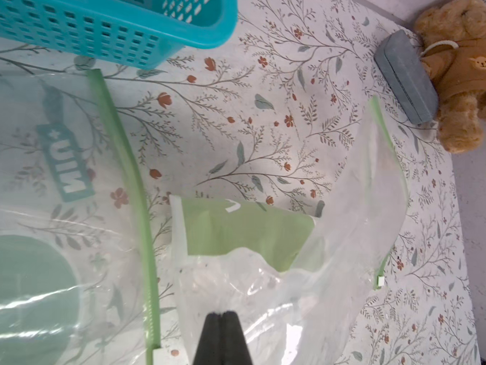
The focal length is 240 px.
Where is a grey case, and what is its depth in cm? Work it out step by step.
Position in the image: (406, 75)
Edge pixels: (386, 37), (435, 122)
Span in pixels = √((435 - 386)² + (122 - 37)²) = 98 px
Real span ≈ 17.4 cm
Distance = focal length · real span / span in pixels = 240 · 17.4 / 98 = 42.6 cm
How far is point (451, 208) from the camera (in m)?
0.495
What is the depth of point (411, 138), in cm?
45.2
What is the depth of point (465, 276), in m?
0.501
